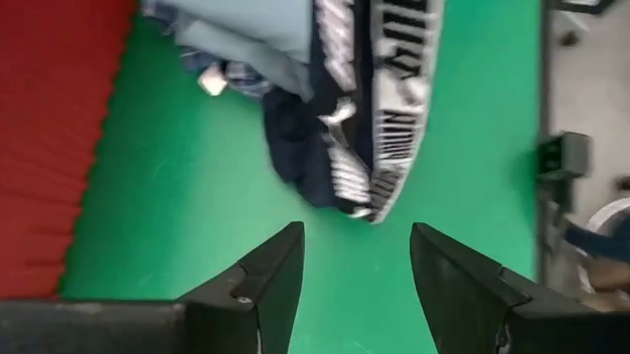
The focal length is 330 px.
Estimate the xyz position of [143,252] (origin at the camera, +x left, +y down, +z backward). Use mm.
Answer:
(196, 87, -371)

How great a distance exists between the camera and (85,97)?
1.220 ft

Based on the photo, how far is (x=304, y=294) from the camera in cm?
35.6

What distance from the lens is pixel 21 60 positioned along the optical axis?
28.7 centimetres

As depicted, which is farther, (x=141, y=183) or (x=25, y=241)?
(x=141, y=183)

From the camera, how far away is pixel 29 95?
0.298 metres

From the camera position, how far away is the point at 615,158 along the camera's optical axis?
121.8cm

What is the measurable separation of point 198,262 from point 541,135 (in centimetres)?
43.5

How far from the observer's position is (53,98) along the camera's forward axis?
327 mm

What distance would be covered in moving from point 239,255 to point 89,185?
0.204 m

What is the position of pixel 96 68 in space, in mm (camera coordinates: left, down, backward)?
(261, -129, -388)

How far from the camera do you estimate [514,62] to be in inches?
16.48

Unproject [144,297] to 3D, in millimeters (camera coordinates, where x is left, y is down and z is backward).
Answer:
(190, 134, -359)

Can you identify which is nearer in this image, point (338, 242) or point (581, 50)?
point (338, 242)

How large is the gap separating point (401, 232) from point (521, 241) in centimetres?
13.6

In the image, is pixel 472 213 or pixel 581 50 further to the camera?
pixel 581 50

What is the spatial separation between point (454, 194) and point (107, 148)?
0.425 meters

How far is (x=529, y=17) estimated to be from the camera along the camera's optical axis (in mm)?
435

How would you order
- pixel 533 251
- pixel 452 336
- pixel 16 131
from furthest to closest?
pixel 533 251 → pixel 16 131 → pixel 452 336

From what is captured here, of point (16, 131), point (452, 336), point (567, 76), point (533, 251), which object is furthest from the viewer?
point (567, 76)

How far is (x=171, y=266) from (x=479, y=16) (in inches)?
19.86

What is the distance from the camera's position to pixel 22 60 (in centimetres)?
28.7

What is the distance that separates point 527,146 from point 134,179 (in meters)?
0.478
